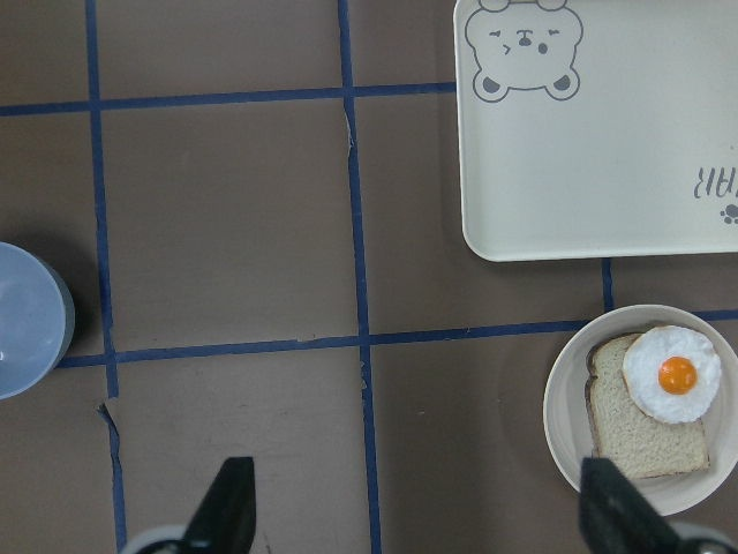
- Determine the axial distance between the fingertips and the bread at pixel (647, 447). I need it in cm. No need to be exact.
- around 33 centimeters
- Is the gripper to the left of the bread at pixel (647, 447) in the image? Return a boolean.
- true
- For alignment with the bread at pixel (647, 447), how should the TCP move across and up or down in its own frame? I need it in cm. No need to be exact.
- right 24 centimeters / down 14 centimeters
